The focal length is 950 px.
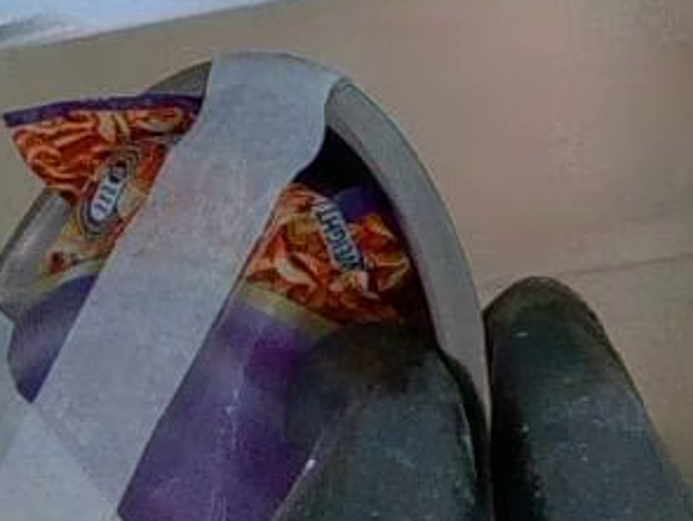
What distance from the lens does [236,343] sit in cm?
11.6

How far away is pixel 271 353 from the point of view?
11.3cm

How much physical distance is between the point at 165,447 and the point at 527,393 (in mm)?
59

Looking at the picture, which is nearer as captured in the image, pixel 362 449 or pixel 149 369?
pixel 362 449

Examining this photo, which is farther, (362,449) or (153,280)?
(153,280)

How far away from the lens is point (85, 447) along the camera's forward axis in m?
0.129

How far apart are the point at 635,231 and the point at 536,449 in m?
0.368

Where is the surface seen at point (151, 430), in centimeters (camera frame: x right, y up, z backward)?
(-2.5, -2.2, -12.1)

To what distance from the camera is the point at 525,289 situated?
98 mm

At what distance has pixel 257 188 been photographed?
0.120m

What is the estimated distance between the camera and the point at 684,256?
40.9 centimetres

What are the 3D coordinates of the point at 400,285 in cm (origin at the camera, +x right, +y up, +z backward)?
(0.6, -0.3, -10.7)

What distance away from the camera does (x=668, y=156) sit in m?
0.399

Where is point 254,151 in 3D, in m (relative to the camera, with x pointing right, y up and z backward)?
(-0.012, 0.014, -0.122)

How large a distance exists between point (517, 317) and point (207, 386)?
4.4cm

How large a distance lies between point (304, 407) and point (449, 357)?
0.84 inches

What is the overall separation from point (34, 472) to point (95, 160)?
0.172ft

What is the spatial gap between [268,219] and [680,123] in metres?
0.315

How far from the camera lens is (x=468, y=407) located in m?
0.080

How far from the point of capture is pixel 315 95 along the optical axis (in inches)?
4.68
